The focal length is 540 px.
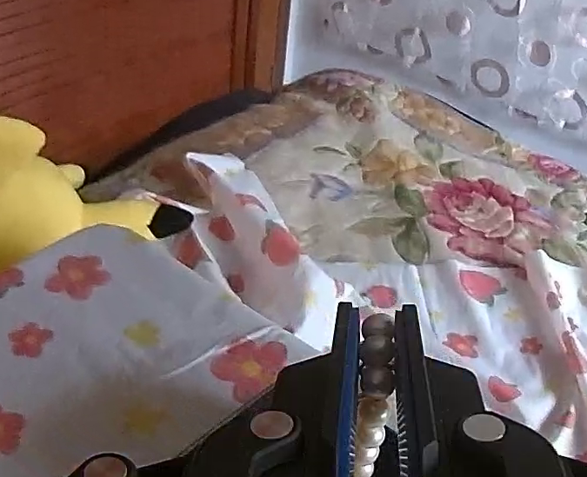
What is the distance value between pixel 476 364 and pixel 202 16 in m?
0.91

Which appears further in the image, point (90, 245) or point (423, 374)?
point (90, 245)

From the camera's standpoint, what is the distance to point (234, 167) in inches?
36.97

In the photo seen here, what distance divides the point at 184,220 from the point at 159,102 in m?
0.45

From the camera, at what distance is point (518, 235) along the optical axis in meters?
0.94

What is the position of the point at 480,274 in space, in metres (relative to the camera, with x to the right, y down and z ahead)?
(0.307, 0.064, 0.849)

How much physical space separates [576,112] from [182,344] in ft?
5.91

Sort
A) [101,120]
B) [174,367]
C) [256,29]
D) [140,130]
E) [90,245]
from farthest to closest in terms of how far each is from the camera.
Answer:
[256,29] → [140,130] → [101,120] → [90,245] → [174,367]

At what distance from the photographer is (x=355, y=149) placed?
1.11 meters

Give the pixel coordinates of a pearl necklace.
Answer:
[370, 437]

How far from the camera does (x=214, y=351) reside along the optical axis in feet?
1.22

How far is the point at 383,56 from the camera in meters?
2.06

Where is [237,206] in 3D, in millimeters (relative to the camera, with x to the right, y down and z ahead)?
(-84, -47, 801)

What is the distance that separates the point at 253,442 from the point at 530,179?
118.4 cm

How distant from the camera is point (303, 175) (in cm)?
101.6

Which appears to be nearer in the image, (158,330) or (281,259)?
(158,330)

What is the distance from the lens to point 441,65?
1935mm

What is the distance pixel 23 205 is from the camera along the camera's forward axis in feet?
2.13
